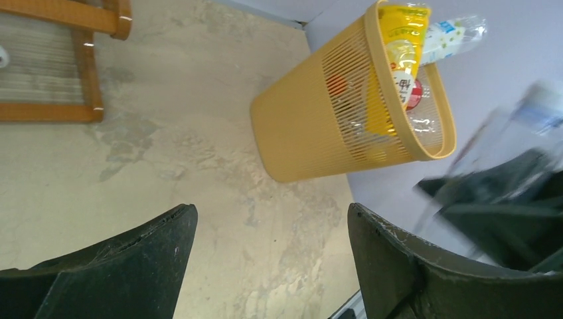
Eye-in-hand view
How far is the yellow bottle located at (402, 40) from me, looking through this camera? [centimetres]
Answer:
36.8 cm
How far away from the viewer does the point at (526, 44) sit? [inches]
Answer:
21.1 in
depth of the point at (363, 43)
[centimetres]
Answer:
39.1 cm
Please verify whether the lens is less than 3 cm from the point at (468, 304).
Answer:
nope
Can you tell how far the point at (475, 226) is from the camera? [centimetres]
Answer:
22.8 cm
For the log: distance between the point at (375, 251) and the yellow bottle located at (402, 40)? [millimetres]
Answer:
346 mm
